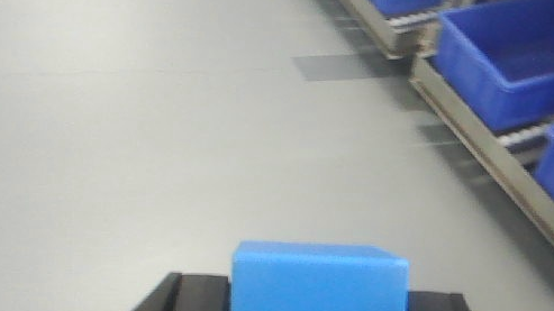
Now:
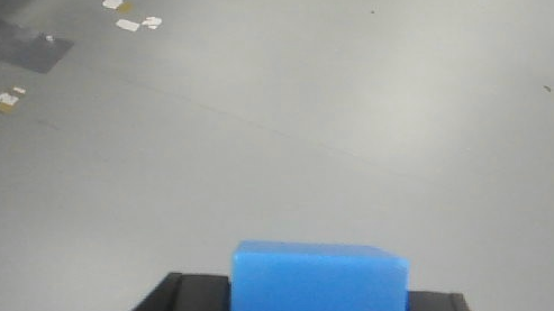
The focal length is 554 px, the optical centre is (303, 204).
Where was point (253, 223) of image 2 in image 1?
[255, 166]
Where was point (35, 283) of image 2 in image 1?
[68, 210]
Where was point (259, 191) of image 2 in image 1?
[259, 139]
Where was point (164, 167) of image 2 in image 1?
[176, 118]
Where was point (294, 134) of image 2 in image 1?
[291, 91]
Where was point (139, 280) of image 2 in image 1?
[157, 209]
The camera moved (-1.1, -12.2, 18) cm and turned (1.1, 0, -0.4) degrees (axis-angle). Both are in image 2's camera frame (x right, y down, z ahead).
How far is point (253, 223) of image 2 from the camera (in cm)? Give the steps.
Match in image 1: (255, 166)
Lens distortion: small
Corrected for the turn = (255, 166) rotated by (-1.1, 0, 0.4) degrees = (255, 176)
Shift in y = 176 - 223 = -47 px
Pixels from centre = 176 - 204 = -28 px
Depth = (focal length * move down - pixels from centre * move ahead) / shift = (554 * (-12.2) - (-28) * 18) / (-47) = (-6758.8 - (-504)) / (-47) = -6254.8 / (-47) = 133.1 cm
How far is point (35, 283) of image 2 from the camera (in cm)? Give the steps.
Match in image 1: (68, 210)
Lens distortion: small
Corrected for the turn = (68, 210) rotated by (-1.1, 0, 0.4) degrees = (68, 219)
Shift in y = 219 - 283 = -64 px
Pixels from centre = 219 - 204 = 15 px
Depth = (focal length * move down - pixels from centre * move ahead) / shift = (554 * (-12.2) - 15 * 18) / (-64) = (-6758.8 - 270) / (-64) = -7028.8 / (-64) = 109.8 cm
